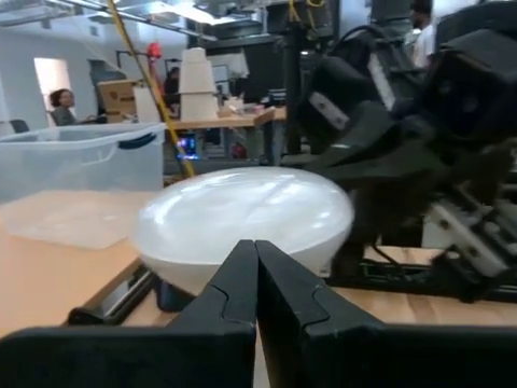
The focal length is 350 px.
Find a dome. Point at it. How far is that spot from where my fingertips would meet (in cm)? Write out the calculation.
Where the fingertips would meet: pixel (259, 258), depth ≈ 11.0 cm
Dome: pixel (246, 220), depth ≈ 14.1 cm
Forward = object depth - fingertip depth = 14.1 - 11.0 = 3.1 cm
Right of the fingertips ≈ -0.2 cm
Down from the fingertips ≈ -1.0 cm
Straight-line distance = √(forward² + right² + down²) = √(3.1² + (-0.2)² + (-1.0)²) = 3.3 cm
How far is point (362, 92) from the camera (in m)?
0.258
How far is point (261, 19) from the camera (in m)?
5.475
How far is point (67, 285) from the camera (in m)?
0.667
